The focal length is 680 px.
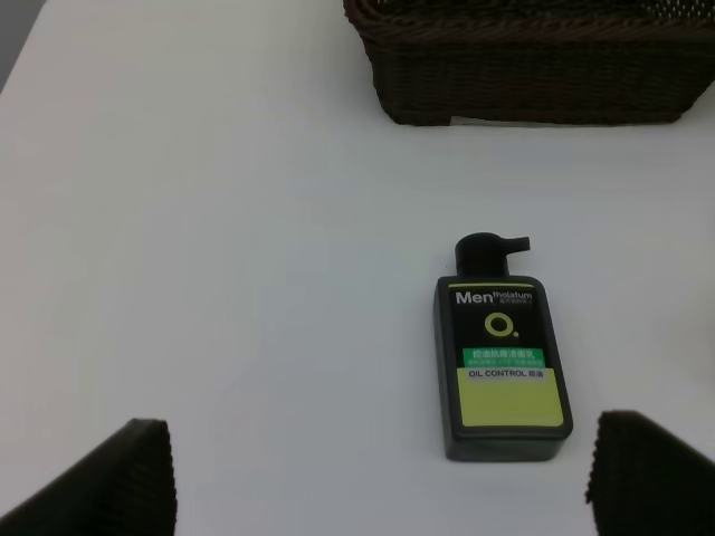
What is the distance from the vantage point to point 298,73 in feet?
1.900

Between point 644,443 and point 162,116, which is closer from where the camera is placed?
point 644,443

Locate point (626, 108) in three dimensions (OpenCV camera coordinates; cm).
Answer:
(19.9, -12.4, 51.7)

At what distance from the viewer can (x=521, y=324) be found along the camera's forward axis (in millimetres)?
393

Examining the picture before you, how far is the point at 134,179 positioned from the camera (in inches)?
20.06

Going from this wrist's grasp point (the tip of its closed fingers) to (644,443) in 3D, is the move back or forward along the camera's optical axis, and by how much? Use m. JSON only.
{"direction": "back", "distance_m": 0.020}

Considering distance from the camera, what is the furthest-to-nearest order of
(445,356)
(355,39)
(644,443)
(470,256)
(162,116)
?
1. (355,39)
2. (162,116)
3. (470,256)
4. (445,356)
5. (644,443)

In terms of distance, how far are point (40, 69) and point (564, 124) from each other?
1.440 feet

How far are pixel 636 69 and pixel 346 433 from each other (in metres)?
0.322

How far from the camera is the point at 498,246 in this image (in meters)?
0.439

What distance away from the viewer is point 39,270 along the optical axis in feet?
1.512

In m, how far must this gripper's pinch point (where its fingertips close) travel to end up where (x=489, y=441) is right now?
0.251

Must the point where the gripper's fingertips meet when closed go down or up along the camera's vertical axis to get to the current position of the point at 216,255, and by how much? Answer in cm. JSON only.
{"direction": "up", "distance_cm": 4.2}

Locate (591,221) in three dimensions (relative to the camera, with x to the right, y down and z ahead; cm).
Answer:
(16.3, -3.6, 48.6)

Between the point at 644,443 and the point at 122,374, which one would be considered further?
the point at 122,374

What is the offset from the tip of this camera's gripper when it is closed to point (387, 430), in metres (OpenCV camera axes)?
(0.010, 0.062, 0.272)

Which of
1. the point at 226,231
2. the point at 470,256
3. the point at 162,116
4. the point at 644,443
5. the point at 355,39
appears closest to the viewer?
the point at 644,443

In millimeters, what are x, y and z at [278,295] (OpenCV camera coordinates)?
(-56, 15, 450)

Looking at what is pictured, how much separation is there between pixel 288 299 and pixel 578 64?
25.9 cm

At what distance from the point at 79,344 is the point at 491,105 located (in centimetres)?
33.6

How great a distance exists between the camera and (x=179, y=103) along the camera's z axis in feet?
1.828

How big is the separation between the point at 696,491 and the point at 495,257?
349mm

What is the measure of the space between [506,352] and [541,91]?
220 millimetres

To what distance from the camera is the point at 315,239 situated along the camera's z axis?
0.476m

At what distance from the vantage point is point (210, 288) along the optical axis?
0.453m

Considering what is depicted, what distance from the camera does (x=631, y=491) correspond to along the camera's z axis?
10.8cm

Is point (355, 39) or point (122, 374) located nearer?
point (122, 374)
